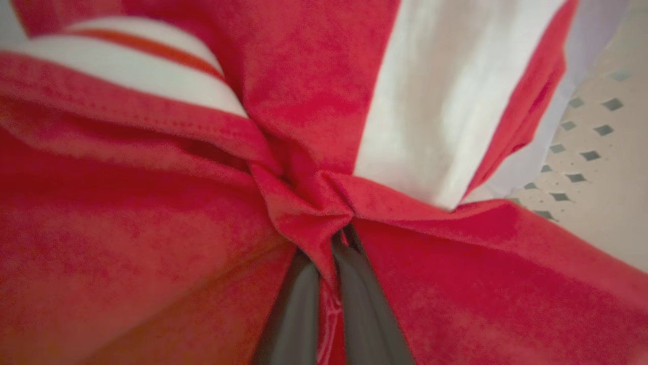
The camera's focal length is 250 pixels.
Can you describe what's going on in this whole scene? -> Two dark gripper fingers are pinching a bunched-up piece of red fabric with white bands, which fills most of the view. On the right there is some pale material next to a beige surface with diamond-shaped holes.
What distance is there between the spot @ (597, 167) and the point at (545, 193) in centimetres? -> 2.3 cm
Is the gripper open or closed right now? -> The gripper looks closed, with its finger tips brought together on a pinch of material.
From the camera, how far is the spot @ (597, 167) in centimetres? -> 10.4 cm
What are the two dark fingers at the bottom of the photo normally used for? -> They are normally used for gripping and picking things up.
